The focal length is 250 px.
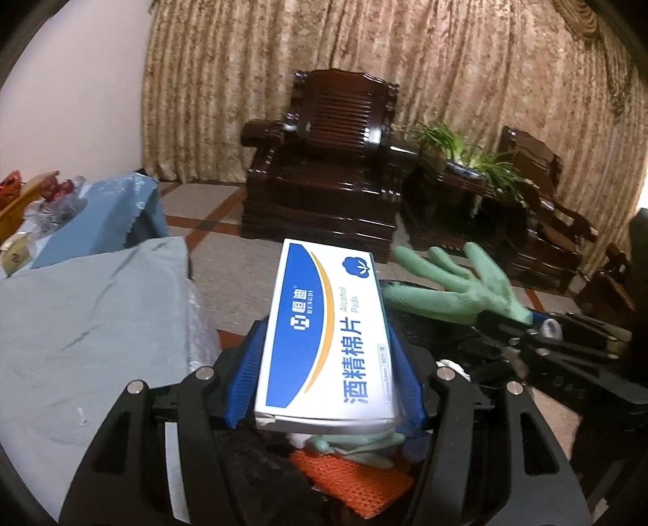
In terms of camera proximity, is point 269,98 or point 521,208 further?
point 269,98

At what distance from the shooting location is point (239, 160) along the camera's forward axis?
6.119 feet

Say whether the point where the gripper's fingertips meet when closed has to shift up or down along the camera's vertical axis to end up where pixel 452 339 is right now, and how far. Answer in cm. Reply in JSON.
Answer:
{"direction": "down", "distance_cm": 6.1}

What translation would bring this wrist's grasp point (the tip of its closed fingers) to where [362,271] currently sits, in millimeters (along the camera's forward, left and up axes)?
(3, -19, 32)

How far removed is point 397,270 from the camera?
1.24 m

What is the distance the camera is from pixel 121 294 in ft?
0.88

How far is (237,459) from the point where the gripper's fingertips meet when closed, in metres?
0.13

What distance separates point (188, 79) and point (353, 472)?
8.055 ft

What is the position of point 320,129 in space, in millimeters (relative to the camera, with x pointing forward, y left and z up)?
(1463, 40, 897)

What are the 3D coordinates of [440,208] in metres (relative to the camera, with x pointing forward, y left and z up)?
(1.276, -0.640, 0.328)

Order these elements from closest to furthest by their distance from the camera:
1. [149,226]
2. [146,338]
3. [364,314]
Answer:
[364,314], [146,338], [149,226]

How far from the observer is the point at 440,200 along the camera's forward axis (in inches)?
49.41

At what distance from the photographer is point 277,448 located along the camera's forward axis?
190 mm

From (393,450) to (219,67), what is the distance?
2.33 metres

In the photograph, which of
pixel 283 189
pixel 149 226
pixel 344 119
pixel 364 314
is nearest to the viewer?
pixel 364 314

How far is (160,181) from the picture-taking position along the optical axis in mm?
1927

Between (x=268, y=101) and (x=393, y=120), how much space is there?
95.4cm

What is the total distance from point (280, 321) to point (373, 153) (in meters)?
1.60

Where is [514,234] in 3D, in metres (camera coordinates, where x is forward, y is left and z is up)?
(1.251, -1.198, 0.207)

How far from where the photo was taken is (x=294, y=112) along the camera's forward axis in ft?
4.59

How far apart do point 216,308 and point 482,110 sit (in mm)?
2140

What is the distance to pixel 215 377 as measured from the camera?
2.70 inches

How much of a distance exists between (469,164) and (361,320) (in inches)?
60.07

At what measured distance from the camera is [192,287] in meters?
0.32

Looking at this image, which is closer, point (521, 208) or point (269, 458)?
point (269, 458)

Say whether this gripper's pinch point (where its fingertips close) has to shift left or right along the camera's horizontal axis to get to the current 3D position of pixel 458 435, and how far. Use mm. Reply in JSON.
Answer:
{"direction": "right", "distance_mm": 34}

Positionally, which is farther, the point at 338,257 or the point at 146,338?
the point at 146,338
